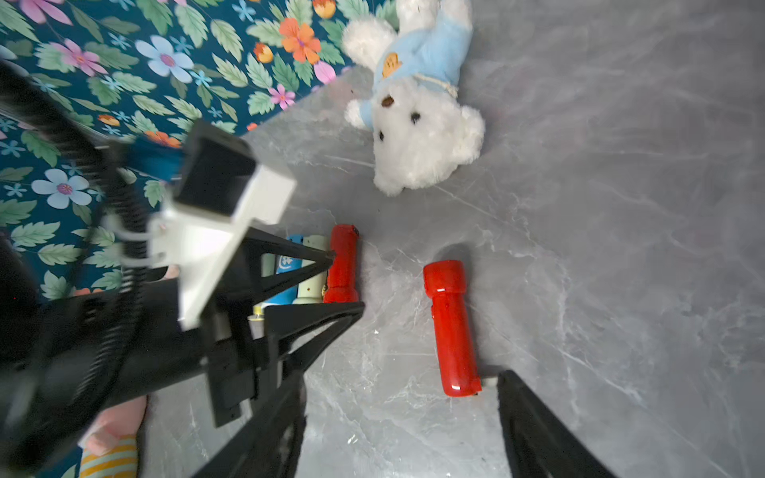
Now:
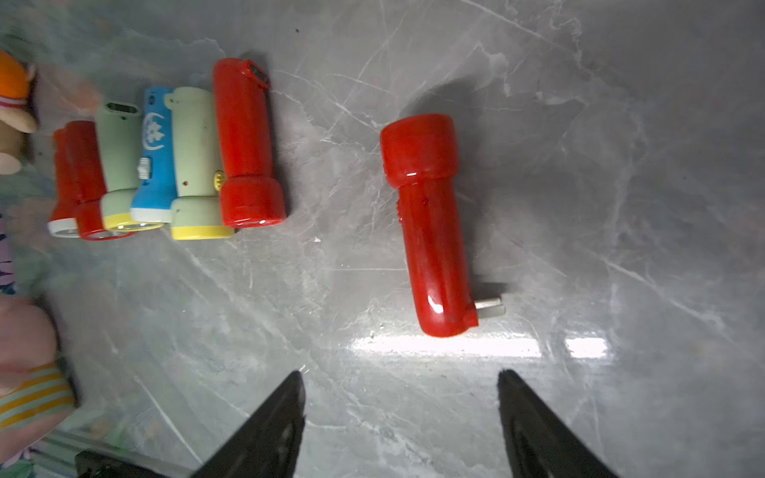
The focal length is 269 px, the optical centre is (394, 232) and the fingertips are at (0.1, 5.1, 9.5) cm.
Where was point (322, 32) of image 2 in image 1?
[392, 212]
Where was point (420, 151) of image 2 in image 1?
[445, 278]
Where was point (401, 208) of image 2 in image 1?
[434, 310]
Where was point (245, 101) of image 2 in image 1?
[347, 245]
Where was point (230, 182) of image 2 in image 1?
[330, 290]
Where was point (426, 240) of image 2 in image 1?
[448, 330]
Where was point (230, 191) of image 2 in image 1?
[330, 295]
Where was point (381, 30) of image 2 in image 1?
[424, 214]
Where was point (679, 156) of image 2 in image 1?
[589, 288]
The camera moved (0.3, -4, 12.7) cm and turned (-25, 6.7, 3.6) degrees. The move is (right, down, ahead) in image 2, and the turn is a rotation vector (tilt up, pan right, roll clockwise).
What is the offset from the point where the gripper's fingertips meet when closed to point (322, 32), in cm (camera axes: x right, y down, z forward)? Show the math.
In image 1: (392, 212)
Lens distortion: small, but non-square pixels can throw off triangulation
Depth ≈ 20.7 cm
Right of the camera ≈ -5.6 cm
Down from the camera ≈ -14.4 cm
From the fingertips = (right, down, depth) - fingertips = (-5.6, -14.4, 20.7) - (0.1, 5.1, 9.5) = (-5.7, -19.5, 11.2) cm
Is that point where the fingertips would close? no
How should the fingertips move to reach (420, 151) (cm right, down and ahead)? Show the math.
In image 1: (445, 278)
Lens distortion: small
Without the rotation = (445, 278) rotated by (25, -6.7, -3.6) degrees = (412, 156)
Parallax in x = 412 - 420 = -8 px, too small to triangulate
Depth ≈ 14.8 cm
Right of the camera ≈ 1.4 cm
Down from the camera ≈ -4.2 cm
From the fingertips = (right, down, depth) - fingertips = (1.4, -4.2, 14.8) - (0.1, 5.1, 9.5) = (1.3, -9.3, 5.3) cm
Is that point where the fingertips would close? no
